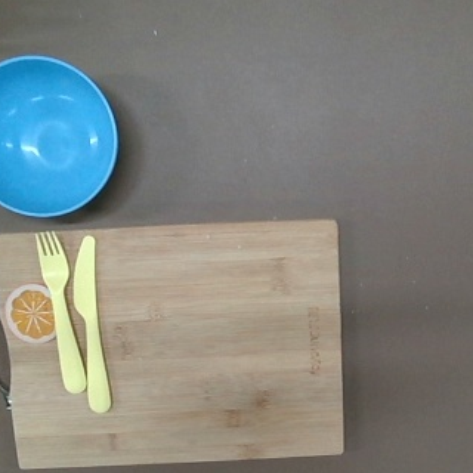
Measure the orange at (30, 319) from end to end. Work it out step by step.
True size ≈ 5.6 cm
Endpoints: (30, 284), (30, 342)
Size in the image = 342 − 284 = 58 px
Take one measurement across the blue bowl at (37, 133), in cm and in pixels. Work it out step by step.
True size ≈ 13.6 cm
Endpoints: (38, 56), (38, 216)
Size in the image = 216 − 56 = 160 px
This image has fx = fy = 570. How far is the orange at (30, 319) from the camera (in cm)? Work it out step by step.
Depth = focal length × true size ÷ size in the image = 570 × 5.6 ÷ 58 = 55.0 cm
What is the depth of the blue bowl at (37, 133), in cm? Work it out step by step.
Depth = focal length × true size ÷ size in the image = 570 × 13.6 ÷ 160 = 48.5 cm
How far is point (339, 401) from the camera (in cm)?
57.2
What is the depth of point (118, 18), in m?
0.526
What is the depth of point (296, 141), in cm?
54.8
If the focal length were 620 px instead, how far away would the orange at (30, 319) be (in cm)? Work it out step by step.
Depth = focal length × true size ÷ size in the image = 620 × 5.6 ÷ 58 = 59.9 cm
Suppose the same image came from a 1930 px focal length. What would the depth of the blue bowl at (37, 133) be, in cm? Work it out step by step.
Depth = focal length × true size ÷ size in the image = 1930 × 13.6 ÷ 160 = 164.1 cm
